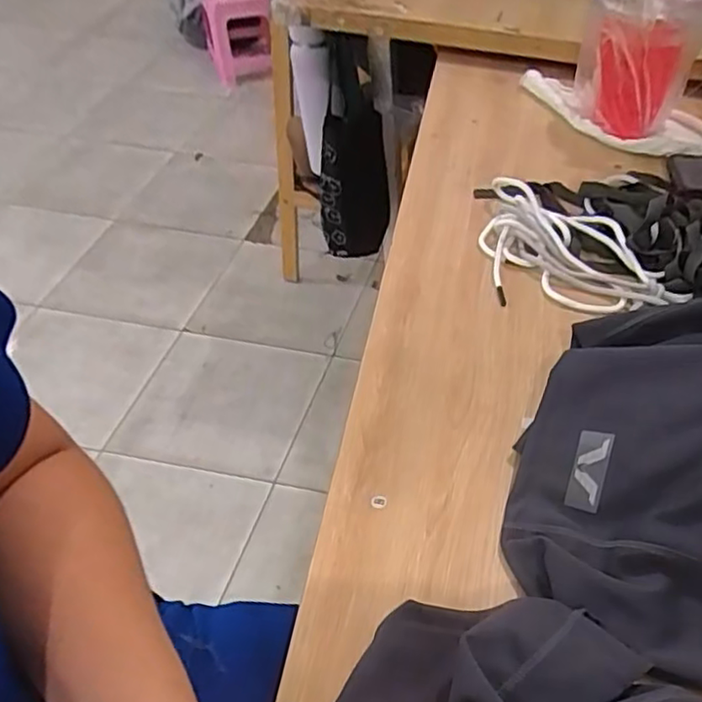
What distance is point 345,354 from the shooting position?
5.542 feet

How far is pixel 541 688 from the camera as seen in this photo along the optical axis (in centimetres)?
31.0

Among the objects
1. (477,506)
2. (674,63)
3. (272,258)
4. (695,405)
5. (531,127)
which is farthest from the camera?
(272,258)

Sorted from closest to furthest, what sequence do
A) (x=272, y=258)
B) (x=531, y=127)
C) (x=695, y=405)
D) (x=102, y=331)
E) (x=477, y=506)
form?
(x=695, y=405), (x=477, y=506), (x=531, y=127), (x=102, y=331), (x=272, y=258)

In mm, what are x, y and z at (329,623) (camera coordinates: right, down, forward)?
(-14, 179, 397)

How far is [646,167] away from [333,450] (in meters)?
0.904

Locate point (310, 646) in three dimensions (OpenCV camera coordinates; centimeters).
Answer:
(-2.5, 19.0, 38.7)

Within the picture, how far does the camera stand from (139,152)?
8.249ft

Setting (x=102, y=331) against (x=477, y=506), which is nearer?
(x=477, y=506)

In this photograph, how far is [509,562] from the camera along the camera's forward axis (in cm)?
41.4

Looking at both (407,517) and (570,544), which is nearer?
(570,544)

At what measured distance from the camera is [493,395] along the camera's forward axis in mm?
535

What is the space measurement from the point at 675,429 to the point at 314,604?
0.274 metres

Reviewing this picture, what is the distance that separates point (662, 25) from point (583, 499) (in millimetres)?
567

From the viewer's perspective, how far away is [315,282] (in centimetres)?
193.5

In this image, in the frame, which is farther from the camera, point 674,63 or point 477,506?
point 674,63

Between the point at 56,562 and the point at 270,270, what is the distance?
1.690m

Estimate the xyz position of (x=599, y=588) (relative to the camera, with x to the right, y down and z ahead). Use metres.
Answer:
(0.161, 0.154, 0.371)

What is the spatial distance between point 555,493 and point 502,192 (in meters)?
0.397

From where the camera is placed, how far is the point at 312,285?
76.00 inches

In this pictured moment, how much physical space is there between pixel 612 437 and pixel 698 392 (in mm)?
67

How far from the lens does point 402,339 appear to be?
0.597 metres

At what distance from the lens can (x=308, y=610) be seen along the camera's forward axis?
408mm
